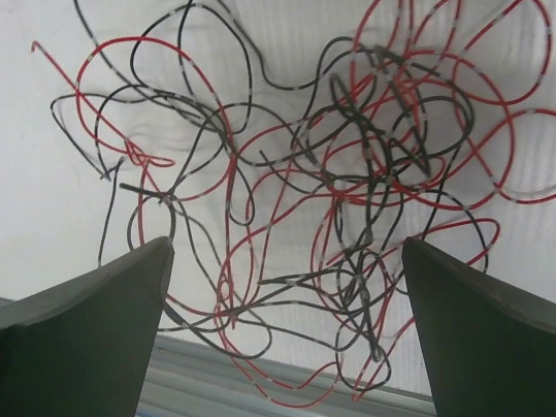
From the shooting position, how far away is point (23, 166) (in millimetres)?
278

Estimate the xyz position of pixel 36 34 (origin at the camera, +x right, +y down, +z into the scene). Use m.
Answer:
(-0.135, -0.097, 0.225)

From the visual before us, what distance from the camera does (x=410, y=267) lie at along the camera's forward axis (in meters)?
0.142

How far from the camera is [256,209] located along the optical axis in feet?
0.708

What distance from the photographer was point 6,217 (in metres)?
0.313

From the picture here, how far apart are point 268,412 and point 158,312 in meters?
0.187

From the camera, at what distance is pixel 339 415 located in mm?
259

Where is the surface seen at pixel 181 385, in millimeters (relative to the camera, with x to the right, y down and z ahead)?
(-76, 139, 317)

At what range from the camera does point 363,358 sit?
0.757 feet

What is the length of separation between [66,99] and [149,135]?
0.059 m

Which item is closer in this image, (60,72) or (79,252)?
(60,72)

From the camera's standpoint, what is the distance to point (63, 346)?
8.2 cm

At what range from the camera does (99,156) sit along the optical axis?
24.5 cm

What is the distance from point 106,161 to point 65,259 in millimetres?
106

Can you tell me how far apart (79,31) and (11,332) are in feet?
0.637

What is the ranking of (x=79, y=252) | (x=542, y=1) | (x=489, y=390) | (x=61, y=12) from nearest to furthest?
(x=489, y=390), (x=542, y=1), (x=61, y=12), (x=79, y=252)

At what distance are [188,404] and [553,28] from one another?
0.333 meters

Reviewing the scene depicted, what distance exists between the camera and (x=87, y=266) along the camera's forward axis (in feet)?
0.980

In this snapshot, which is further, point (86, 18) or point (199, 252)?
point (199, 252)

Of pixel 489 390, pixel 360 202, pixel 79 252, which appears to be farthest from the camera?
pixel 79 252

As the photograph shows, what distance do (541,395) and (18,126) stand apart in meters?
0.303

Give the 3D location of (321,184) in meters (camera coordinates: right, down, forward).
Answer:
(0.021, -0.012, 0.194)
